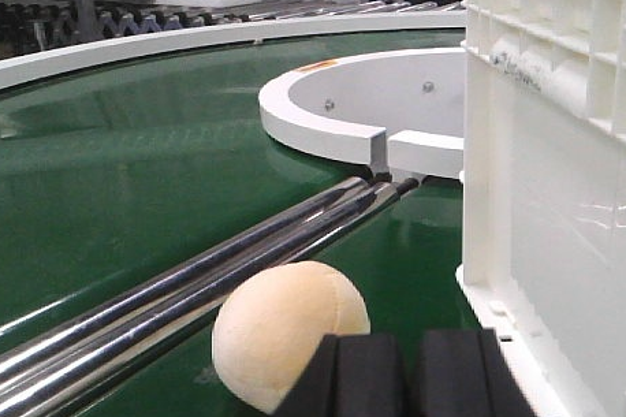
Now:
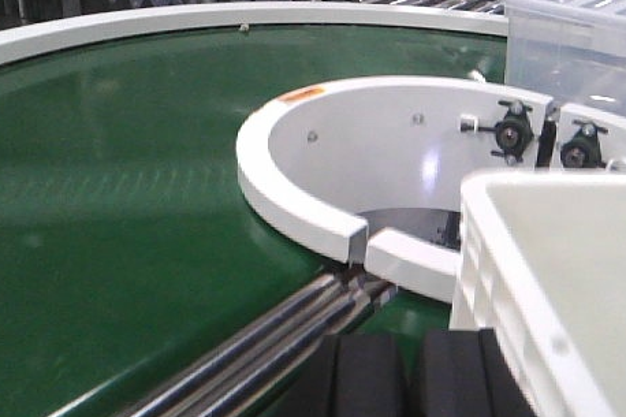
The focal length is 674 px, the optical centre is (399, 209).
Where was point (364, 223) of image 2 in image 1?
[383, 129]
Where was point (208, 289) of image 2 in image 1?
[240, 196]
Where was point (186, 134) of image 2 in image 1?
[209, 108]
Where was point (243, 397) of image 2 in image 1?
[281, 254]
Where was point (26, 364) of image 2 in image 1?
[76, 250]
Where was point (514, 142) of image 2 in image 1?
hidden
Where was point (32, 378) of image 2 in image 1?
[82, 258]
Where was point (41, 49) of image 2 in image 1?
[69, 67]
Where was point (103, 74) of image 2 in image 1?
[128, 78]
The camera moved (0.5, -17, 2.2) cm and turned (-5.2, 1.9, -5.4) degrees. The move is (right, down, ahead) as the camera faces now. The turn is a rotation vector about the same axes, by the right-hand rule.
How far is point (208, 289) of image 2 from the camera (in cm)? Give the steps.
Match in image 1: (240, 196)
Lens distortion: small
Corrected for the turn = (240, 196) rotated by (5.2, -1.9, 5.4) degrees = (220, 118)
Shift in y = 118 - 289 = -171 px
Pixels from centre = 118 - 209 = -91 px
Depth = (focal length * move down - pixels from centre * move ahead) / shift = (674 * (-17) - (-91) * 2.2) / (-171) = (-11458 - (-200.2)) / (-171) = -11257.8 / (-171) = 65.8 cm
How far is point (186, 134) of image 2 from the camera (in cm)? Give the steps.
Match in image 1: (209, 108)
Lens distortion: small
Corrected for the turn = (209, 108) rotated by (5.2, -1.9, 5.4) degrees = (194, 24)
Shift in y = 24 - 134 = -110 px
Pixels from centre = 24 - 209 = -185 px
Depth = (focal length * move down - pixels from centre * move ahead) / shift = (674 * (-17) - (-185) * 2.2) / (-110) = (-11458 - (-407)) / (-110) = -11051 / (-110) = 100.5 cm
